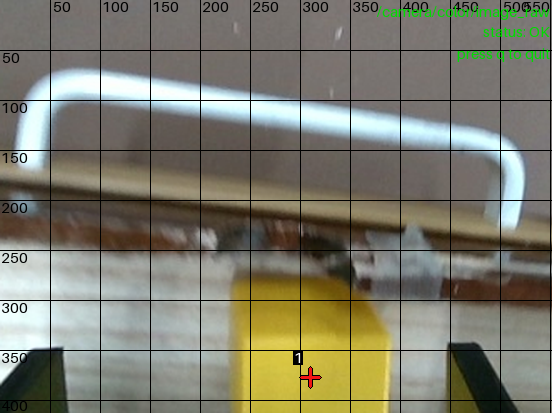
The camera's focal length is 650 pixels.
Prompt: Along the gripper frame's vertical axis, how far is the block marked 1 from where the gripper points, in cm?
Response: Down by 2.0 centimetres

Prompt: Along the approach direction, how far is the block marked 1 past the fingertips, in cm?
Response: 2.7 centimetres

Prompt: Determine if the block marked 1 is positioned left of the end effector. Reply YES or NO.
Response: NO

